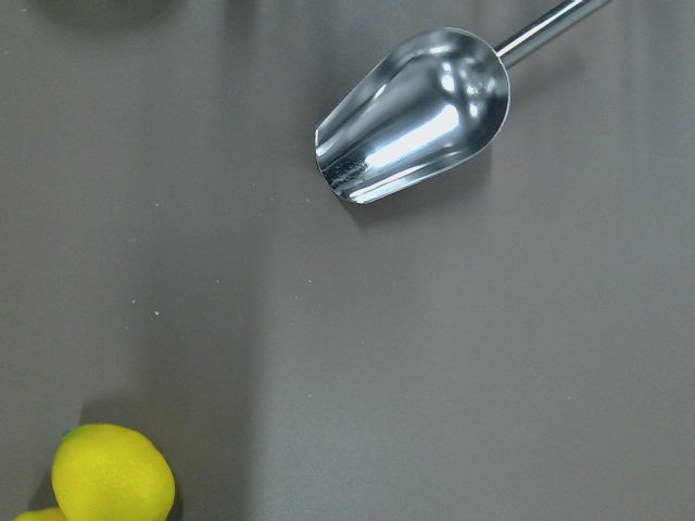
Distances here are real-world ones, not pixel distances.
I'd like to know the distance between the spot at pixel (14, 331) and the spot at pixel (459, 111). Use a full sentence.
The spot at pixel (14, 331) and the spot at pixel (459, 111) are 371mm apart.
In this picture, how far from the camera is the spot at pixel (118, 253)? Use a full sentence.
From the look of it, the spot at pixel (118, 253) is 383mm from the camera.
From the camera, how far is the spot at pixel (476, 378)? Use a full sentence.
Looking through the camera, the spot at pixel (476, 378) is about 385mm away.
Distance from the spot at pixel (476, 378) to the spot at pixel (291, 145)? Use a full sentence.
Between the spot at pixel (291, 145) and the spot at pixel (476, 378), the distance is 229mm.
How far back from the lens is the spot at pixel (14, 331)? Use a full sentence.
The spot at pixel (14, 331) has a depth from the camera of 377mm.
quick q: the spot at pixel (291, 145) under 550mm from the cam? (Y/N)
Y
